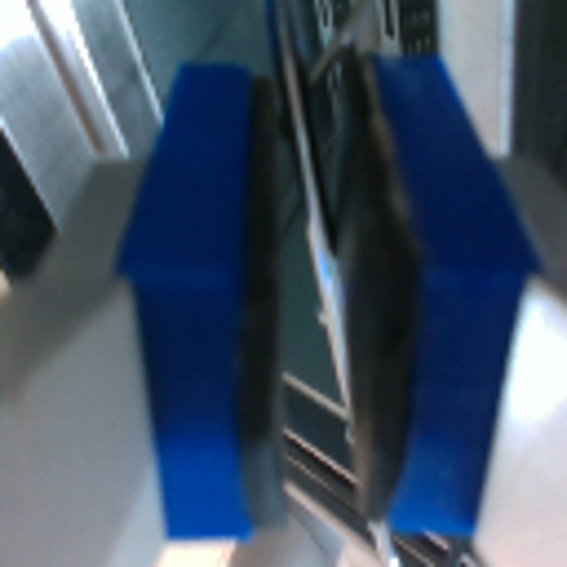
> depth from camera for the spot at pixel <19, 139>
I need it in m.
Looks like 0.120 metres.
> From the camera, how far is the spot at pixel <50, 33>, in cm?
Estimated at 12.1 centimetres.
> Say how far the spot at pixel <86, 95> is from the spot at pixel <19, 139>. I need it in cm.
approx 1.8 centimetres
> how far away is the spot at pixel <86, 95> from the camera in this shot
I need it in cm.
I'd say 13.0 centimetres.
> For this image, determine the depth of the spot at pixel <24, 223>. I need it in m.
Approximately 0.130 metres.
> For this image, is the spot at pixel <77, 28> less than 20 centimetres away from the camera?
yes
